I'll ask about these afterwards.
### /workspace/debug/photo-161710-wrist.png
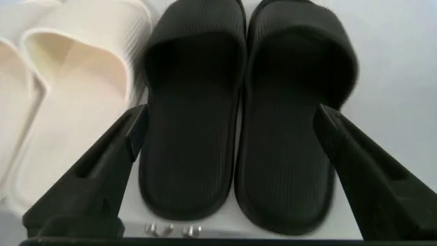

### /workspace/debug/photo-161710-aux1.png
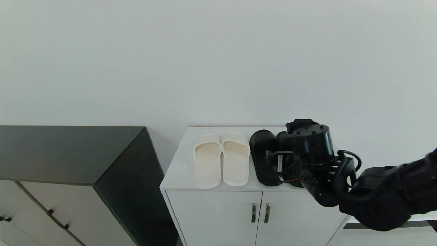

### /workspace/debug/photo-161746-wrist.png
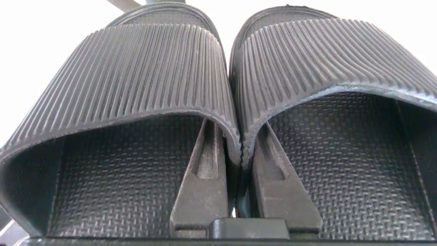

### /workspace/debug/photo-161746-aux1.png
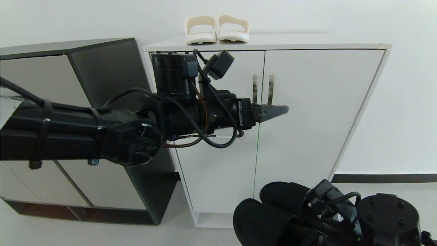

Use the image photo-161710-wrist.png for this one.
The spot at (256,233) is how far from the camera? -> around 206 millimetres
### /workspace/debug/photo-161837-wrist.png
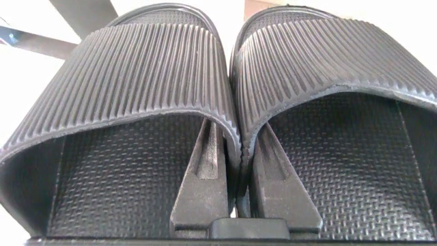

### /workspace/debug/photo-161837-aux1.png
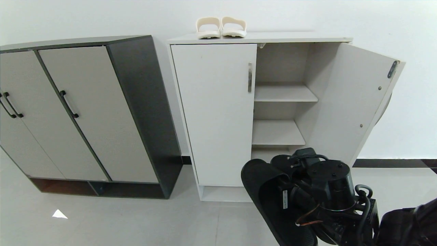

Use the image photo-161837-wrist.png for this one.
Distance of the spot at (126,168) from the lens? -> around 128 millimetres
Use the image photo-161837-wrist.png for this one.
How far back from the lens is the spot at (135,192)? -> around 121 millimetres
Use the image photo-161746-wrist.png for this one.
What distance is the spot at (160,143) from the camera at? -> around 114 millimetres
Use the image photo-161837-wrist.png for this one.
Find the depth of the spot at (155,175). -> around 126 millimetres
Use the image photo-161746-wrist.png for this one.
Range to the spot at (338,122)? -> around 119 millimetres
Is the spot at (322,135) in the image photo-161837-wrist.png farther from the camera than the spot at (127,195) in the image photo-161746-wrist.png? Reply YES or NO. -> YES
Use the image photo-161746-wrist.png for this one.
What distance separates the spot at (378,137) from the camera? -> around 115 millimetres
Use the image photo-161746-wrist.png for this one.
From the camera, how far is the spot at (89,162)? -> around 105 millimetres
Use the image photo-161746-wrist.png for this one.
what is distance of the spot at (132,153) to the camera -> around 113 millimetres
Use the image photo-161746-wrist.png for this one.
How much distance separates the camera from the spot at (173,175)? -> around 108 millimetres
